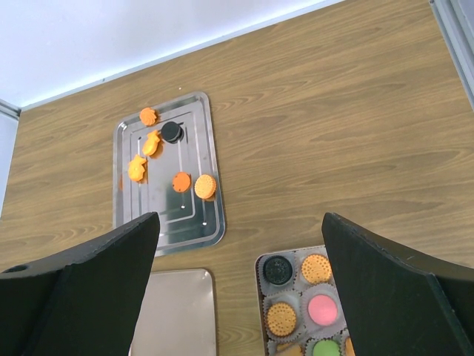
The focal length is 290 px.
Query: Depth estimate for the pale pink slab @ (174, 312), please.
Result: roughly 54.4 centimeters
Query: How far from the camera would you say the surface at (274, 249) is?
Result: roughly 51.5 centimeters
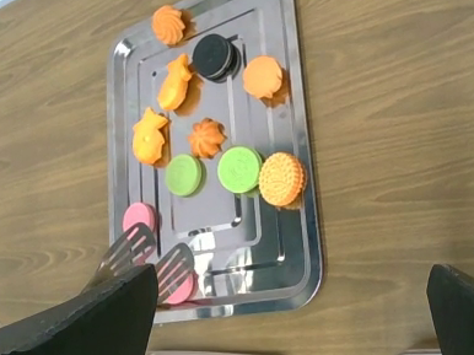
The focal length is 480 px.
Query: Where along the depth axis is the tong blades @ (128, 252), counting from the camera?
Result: roughly 54.6 centimeters
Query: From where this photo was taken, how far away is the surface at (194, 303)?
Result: roughly 48.2 centimeters
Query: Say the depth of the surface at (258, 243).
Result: roughly 45.3 centimeters
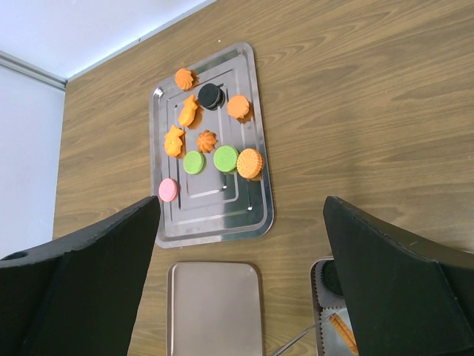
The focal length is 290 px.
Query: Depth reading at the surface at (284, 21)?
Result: roughly 49.1 centimeters
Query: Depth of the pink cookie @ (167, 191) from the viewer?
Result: roughly 55.9 centimeters
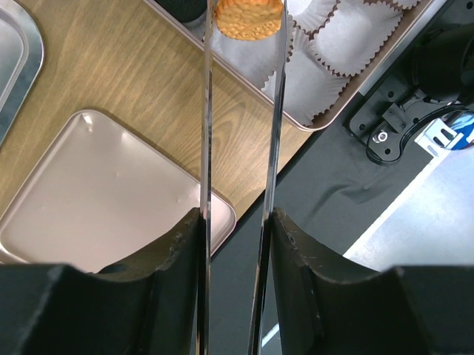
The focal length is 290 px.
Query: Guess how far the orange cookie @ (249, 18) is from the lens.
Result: roughly 19.5 centimeters
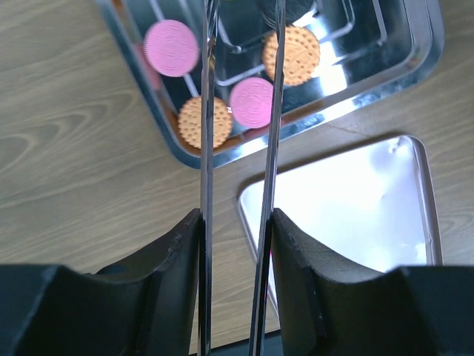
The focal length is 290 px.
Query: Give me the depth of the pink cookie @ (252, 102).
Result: roughly 25.9 centimeters
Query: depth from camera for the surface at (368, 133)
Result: roughly 27.6 centimeters
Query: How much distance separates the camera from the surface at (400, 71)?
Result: roughly 25.6 centimeters
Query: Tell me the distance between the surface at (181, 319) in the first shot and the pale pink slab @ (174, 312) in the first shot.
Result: roughly 1.9 centimeters
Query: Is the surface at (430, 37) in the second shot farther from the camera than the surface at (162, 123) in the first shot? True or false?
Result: false
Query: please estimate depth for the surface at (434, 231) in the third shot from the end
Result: roughly 33.5 centimeters
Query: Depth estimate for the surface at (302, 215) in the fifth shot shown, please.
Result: roughly 29.9 centimeters
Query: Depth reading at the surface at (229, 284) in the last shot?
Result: roughly 32.4 centimeters
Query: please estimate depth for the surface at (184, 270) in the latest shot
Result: roughly 10.0 centimeters
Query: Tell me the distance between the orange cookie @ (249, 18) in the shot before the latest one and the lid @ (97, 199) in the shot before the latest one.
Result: roughly 21.8 centimeters
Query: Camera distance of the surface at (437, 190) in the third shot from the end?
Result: roughly 34.0 centimeters
